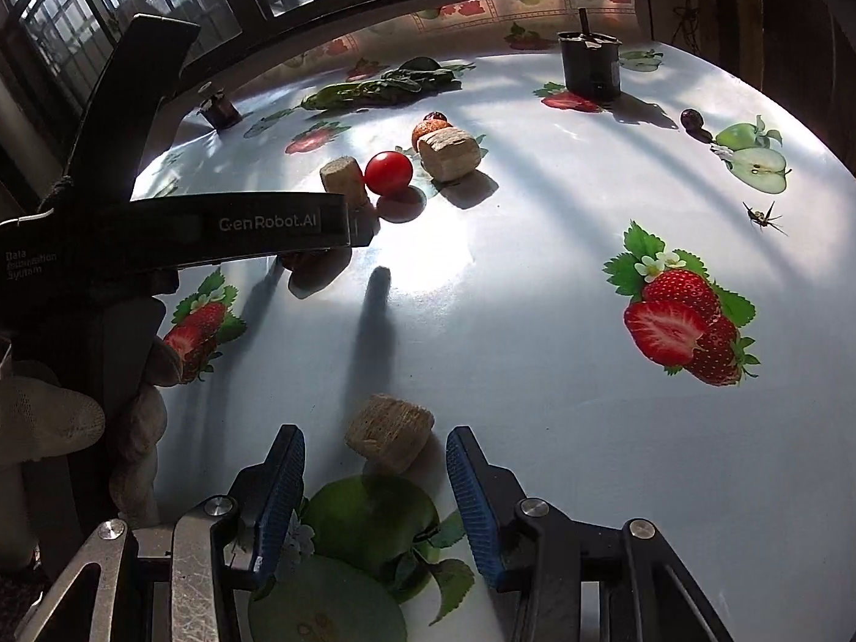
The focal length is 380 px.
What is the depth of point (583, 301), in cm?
14.2
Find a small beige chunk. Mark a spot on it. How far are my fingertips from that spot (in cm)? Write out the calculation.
Where the fingertips would meet: pixel (375, 439), depth ≈ 12.9 cm
Small beige chunk: pixel (389, 431), depth ≈ 11.8 cm
Ahead = object depth − fingertip depth = 11.8 − 12.9 = -1.1 cm
Right of the fingertips ≈ 0.4 cm
Down from the fingertips ≈ -0.6 cm
Distance = √(ahead² + right² + down²) = √((-1.1)² + 0.4² + (-0.6)²) = 1.3 cm
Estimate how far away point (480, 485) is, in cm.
8.3
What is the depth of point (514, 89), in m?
0.30
